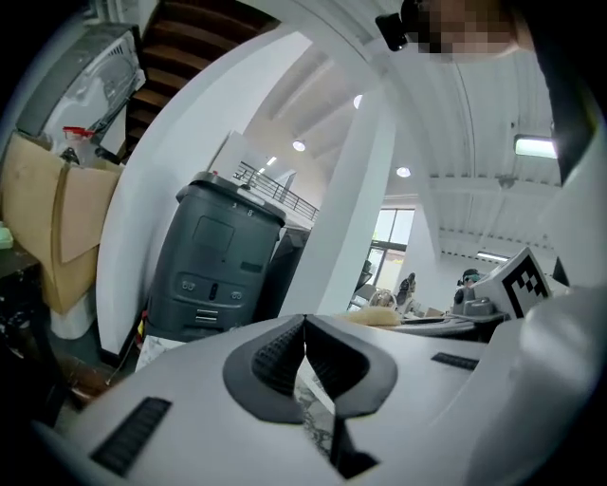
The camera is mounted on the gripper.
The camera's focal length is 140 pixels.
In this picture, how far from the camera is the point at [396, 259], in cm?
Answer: 512.9 centimetres
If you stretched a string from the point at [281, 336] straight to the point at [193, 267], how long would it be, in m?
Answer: 0.633 metres
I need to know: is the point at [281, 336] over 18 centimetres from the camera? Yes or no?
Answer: no
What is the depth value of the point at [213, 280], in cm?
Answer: 57.4 centimetres
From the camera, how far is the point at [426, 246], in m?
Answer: 4.145 metres
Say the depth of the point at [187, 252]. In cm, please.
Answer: 50.1 centimetres
